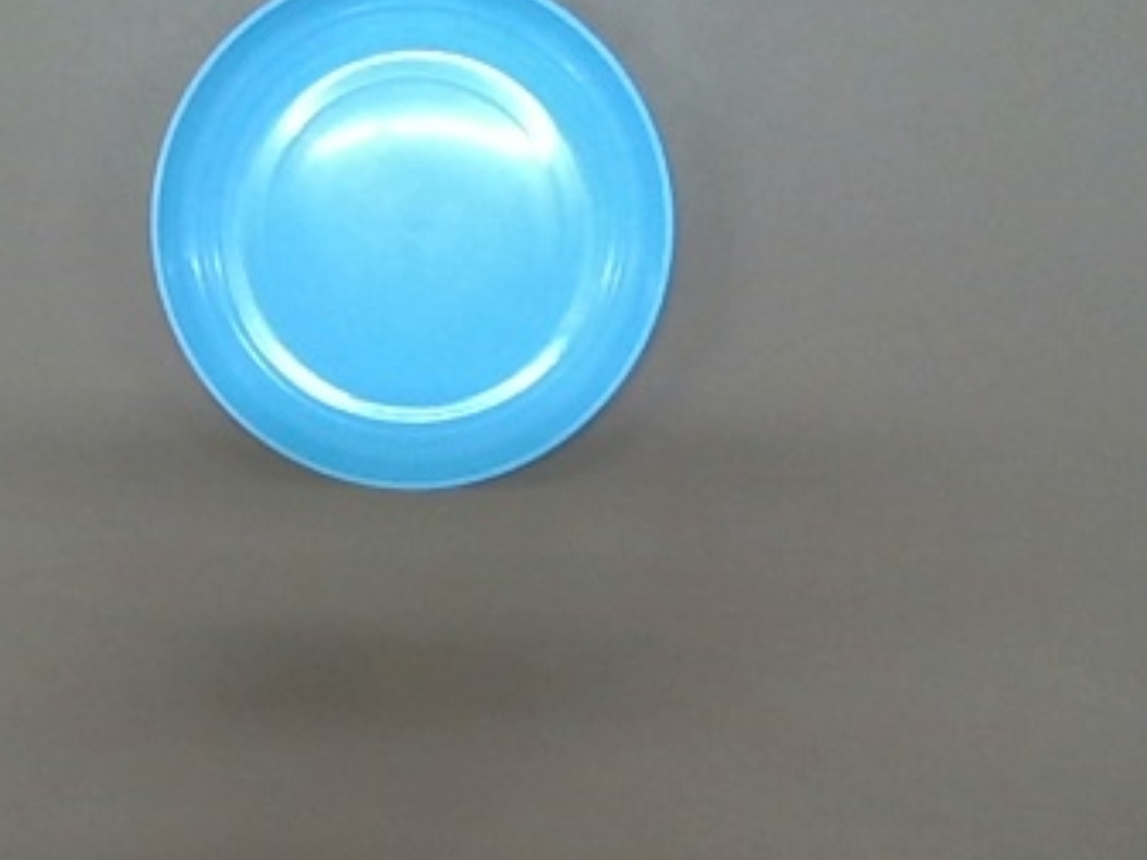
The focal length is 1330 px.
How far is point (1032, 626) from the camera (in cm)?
55.0
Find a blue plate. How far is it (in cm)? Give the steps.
Position in the image: (414, 216)
Endpoints: (155, 225), (670, 225)
Apparent size = 670 − 155 = 515 px
Actual size ≈ 19.6 cm
Distance = focal length × actual size / apparent size = 1330 × 19.6 / 515 = 50.6 cm
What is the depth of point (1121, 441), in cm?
53.3
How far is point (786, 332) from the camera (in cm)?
52.7
